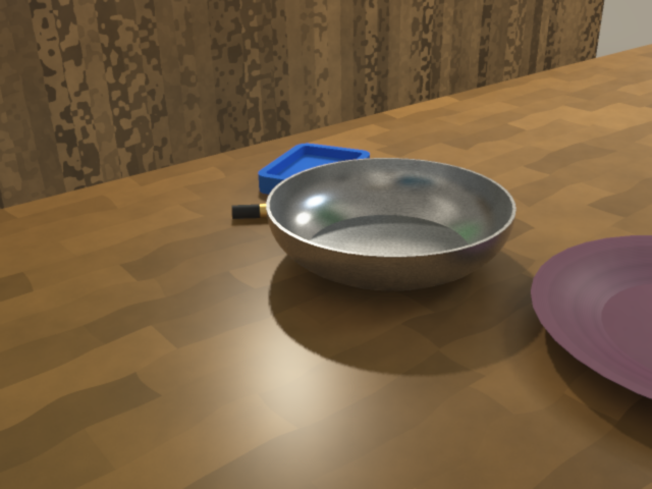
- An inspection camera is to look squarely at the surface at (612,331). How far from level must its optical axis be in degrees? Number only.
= 89
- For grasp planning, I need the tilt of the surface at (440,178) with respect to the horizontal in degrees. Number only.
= 76
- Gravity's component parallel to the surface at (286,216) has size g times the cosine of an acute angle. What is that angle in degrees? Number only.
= 35
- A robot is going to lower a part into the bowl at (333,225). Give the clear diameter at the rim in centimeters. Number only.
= 21.1
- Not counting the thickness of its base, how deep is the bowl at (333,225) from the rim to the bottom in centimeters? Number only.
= 4.8
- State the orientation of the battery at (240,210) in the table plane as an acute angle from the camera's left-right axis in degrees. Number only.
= 4
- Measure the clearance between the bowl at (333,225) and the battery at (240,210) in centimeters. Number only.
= 3.6
